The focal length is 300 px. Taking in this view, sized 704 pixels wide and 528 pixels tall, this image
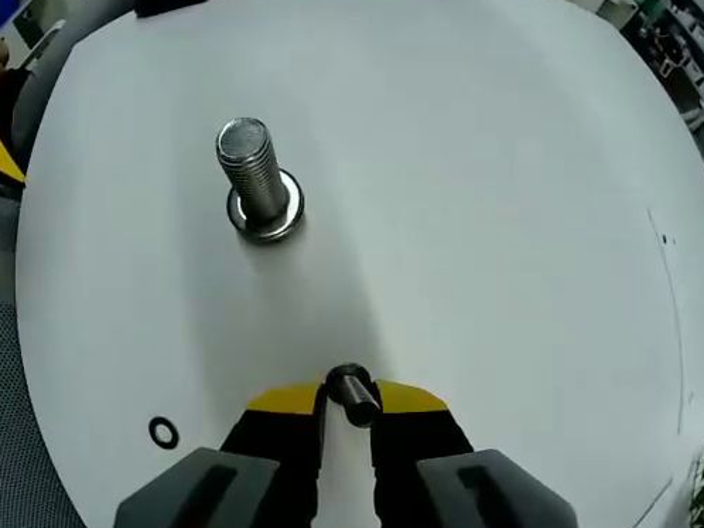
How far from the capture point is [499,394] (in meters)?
0.139

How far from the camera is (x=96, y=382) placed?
0.116 m

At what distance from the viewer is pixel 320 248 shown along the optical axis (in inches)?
5.80

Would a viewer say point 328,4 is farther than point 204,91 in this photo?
Yes

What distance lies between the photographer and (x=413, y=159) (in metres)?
0.164

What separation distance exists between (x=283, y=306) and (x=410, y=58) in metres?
0.200

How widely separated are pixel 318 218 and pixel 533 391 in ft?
0.524

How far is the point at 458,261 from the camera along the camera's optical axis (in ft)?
0.502

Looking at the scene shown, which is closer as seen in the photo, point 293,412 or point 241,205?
point 293,412

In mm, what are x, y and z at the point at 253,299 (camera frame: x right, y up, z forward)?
(-47, -17, 138)

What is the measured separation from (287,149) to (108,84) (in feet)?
0.675

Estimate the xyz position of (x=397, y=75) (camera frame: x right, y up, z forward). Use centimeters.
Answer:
(3.5, 13.3, 18.0)

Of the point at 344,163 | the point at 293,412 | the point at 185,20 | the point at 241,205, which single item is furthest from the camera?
the point at 185,20

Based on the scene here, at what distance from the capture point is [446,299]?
14.8 cm

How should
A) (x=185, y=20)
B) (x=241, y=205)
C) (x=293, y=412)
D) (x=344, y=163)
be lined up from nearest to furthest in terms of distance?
(x=293, y=412)
(x=241, y=205)
(x=344, y=163)
(x=185, y=20)

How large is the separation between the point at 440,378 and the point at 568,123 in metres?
0.244

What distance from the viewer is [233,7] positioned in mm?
193

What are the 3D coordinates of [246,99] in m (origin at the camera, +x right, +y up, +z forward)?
(-0.068, 0.107, 0.165)

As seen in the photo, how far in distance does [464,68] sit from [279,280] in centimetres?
21.5

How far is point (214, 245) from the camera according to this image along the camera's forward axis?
0.466 ft

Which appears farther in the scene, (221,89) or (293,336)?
(221,89)

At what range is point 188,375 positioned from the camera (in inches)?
4.97

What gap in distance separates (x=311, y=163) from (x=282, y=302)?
77 millimetres
